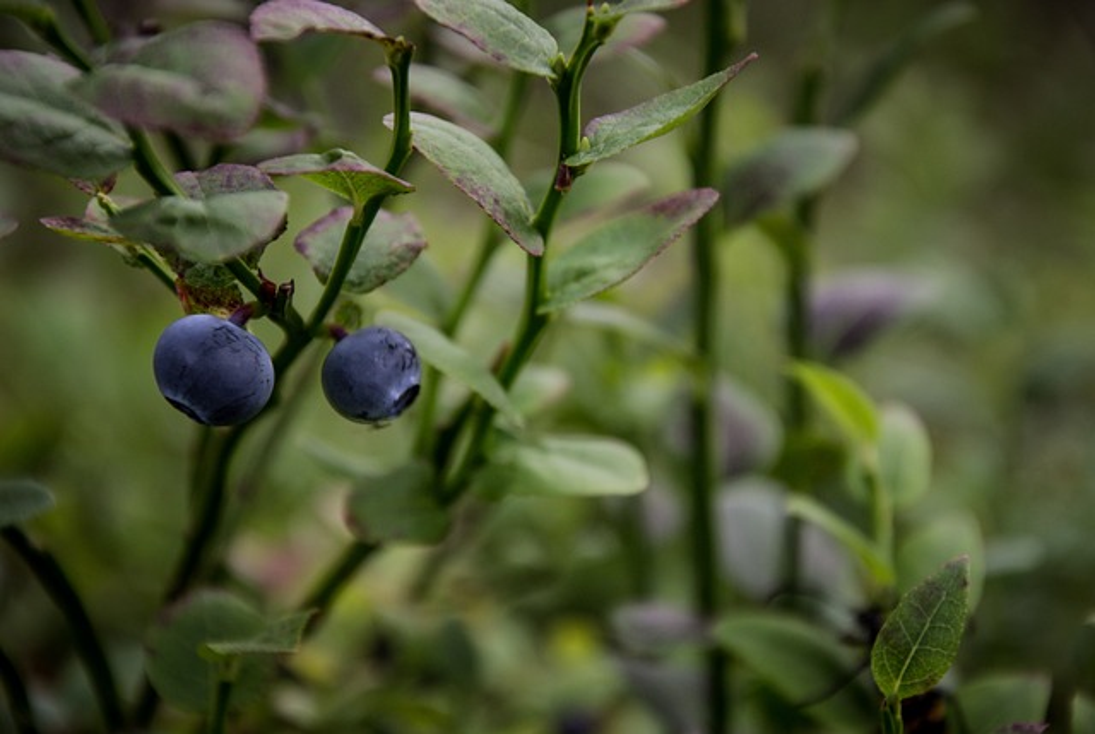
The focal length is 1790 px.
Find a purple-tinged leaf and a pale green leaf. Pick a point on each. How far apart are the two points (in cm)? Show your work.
Purple-tinged leaf: pixel (185, 82), depth ≈ 11.9 cm
Pale green leaf: pixel (651, 117), depth ≈ 13.2 cm
Offset across the image ≈ 3.2 cm
Depth offset = 13.2 − 11.9 = 1.3 cm
Straight-line distance = √(offset across the image² + depth offset²) = √(3.2² + 1.3²) = 3.5 cm
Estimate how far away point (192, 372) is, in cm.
13.0
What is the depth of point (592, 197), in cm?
17.3
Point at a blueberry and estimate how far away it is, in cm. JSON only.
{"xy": [213, 370], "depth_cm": 12.9}
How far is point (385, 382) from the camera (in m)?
0.137
